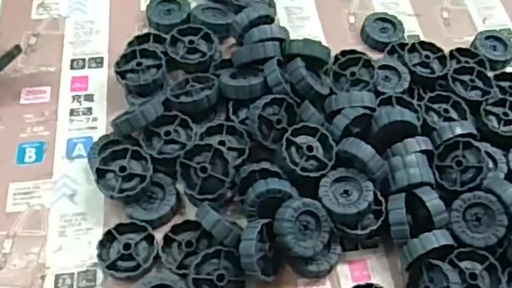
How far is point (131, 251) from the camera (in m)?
0.377
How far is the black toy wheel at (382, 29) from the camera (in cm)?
51.7
